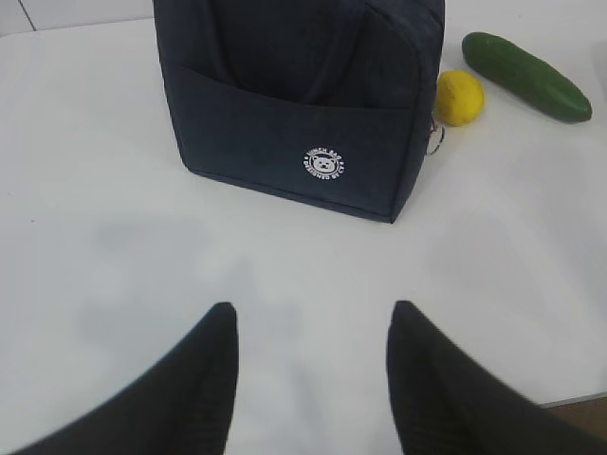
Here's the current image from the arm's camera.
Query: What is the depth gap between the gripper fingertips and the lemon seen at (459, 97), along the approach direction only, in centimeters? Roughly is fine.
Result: 39
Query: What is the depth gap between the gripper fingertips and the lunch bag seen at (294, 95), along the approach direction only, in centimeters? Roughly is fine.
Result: 26
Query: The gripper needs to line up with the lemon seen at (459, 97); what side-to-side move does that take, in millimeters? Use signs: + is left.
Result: -156
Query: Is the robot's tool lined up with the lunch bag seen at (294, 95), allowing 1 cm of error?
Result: No
